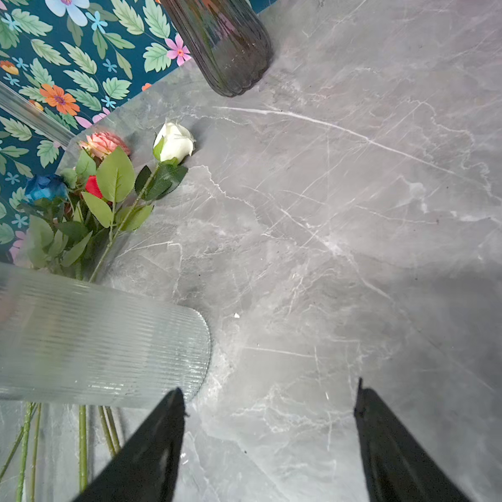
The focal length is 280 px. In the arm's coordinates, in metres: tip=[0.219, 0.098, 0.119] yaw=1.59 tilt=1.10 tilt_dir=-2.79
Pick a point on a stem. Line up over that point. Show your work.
Stem: at (33, 464)
Where the gripper would land: (361, 409)
Offset right in the image ≈ -0.375 m
Offset up in the image ≈ -0.042 m
Image right, in the arm's axes = (cos(yaw), sin(yaw)) = (cos(1.59), sin(1.59)) = (-0.019, 1.000)
Image up, in the arm's axes = (-sin(yaw), cos(yaw)) = (-1.000, -0.019)
Move = offset right * image right + offset up * image up = -0.375 * (-0.019, 1.000) + (-0.042) * (-1.000, -0.019) = (0.049, -0.374) m
Target = tip + move = (0.219, 0.098) + (0.049, -0.374) = (0.268, -0.276) m
Length of the move = sqrt(0.049^2 + (-0.374)^2) = 0.377 m
Lined up already (within 0.02 m)? 0.377 >= 0.02, so no
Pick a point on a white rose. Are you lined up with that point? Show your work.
White rose: at (178, 145)
Where the gripper would land: (361, 409)
Offset right in the image ≈ -0.182 m
Offset up in the image ≈ 0.296 m
Image right, in the arm's axes = (cos(yaw), sin(yaw)) = (cos(1.59), sin(1.59)) = (-0.019, 1.000)
Image up, in the arm's axes = (-sin(yaw), cos(yaw)) = (-1.000, -0.019)
Move = offset right * image right + offset up * image up = -0.182 * (-0.019, 1.000) + 0.296 * (-1.000, -0.019) = (-0.293, -0.188) m
Target = tip + move = (0.219, 0.098) + (-0.293, -0.188) = (-0.074, -0.090) m
Length of the move = sqrt((-0.293)^2 + (-0.188)^2) = 0.348 m
Lined up (within 0.02 m)? 0.348 >= 0.02, so no
